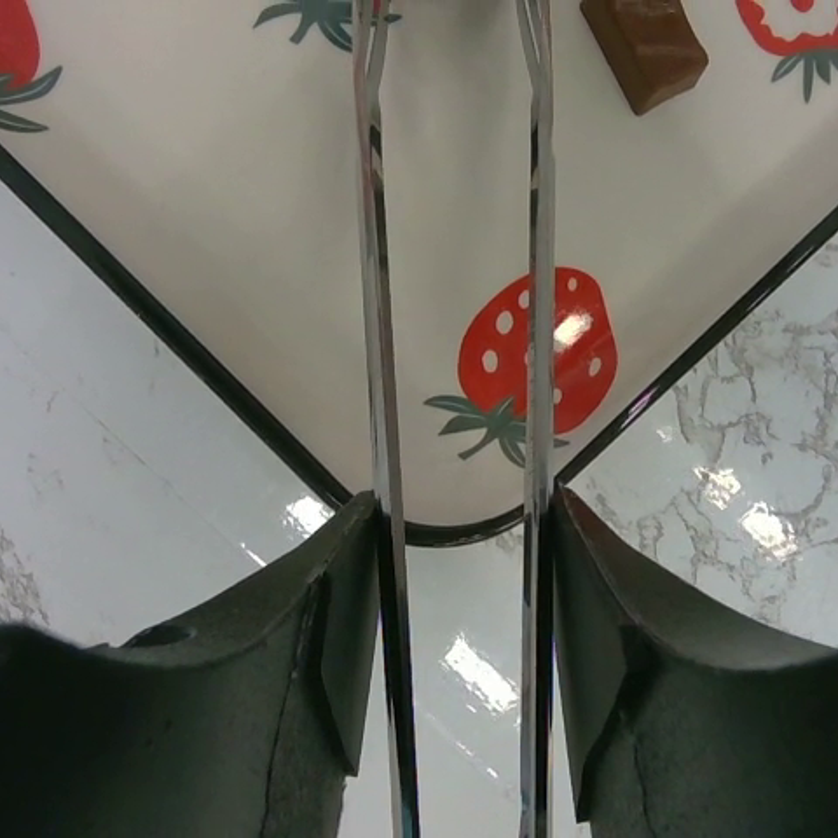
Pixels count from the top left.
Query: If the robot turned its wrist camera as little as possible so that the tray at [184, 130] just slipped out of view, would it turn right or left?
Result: Right
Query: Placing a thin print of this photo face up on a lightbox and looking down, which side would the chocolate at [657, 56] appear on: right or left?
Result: Right
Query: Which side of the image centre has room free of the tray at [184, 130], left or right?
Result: Right
